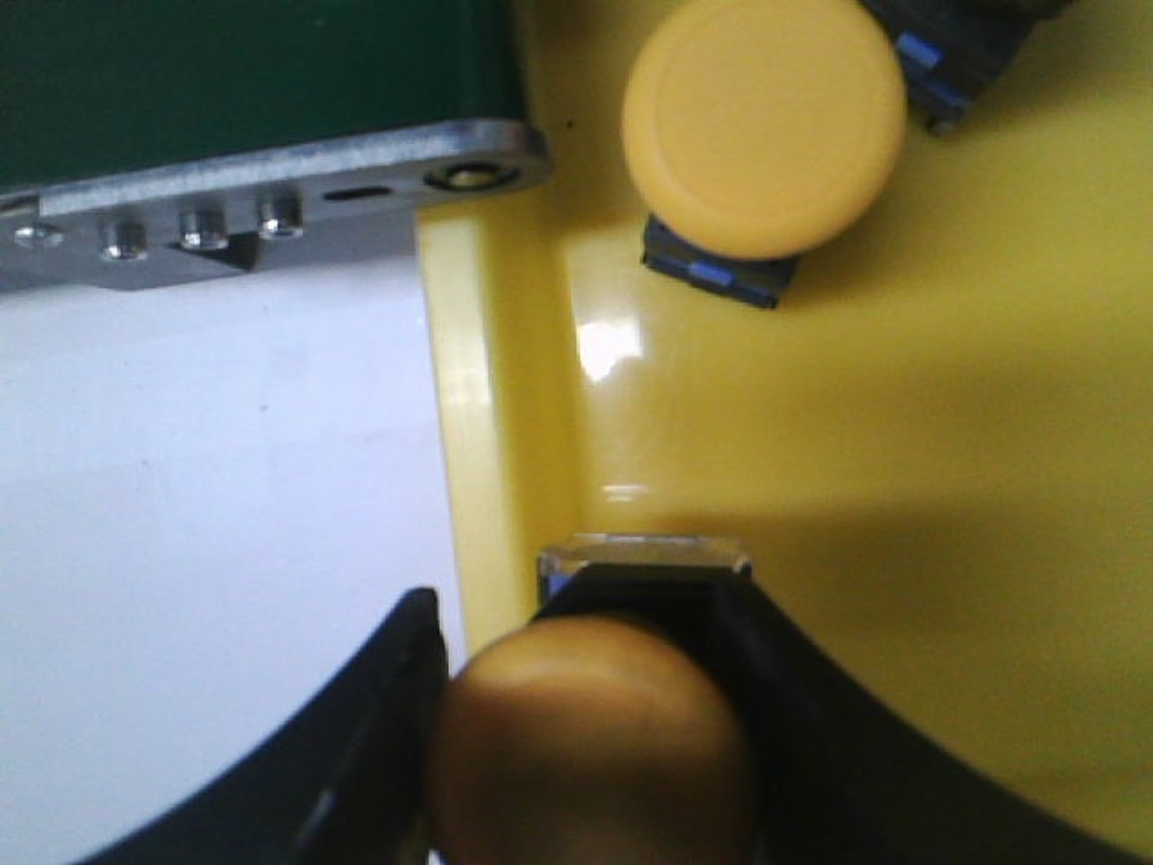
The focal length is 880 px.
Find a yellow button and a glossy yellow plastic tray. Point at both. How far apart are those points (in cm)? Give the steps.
Yellow button: at (762, 130), depth ~ 12.4 cm
Glossy yellow plastic tray: at (919, 440), depth ~ 19.5 cm
Gap in the image plane ~ 6.7 cm
Depth gap = 19.5 - 12.4 = 7.1 cm
Straight-line distance = sqrt(gap in the image plane**2 + depth gap**2) = sqrt(6.7**2 + 7.1**2) = 9.8 cm
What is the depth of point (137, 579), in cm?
22.2
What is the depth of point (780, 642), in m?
0.094
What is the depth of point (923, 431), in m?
0.195
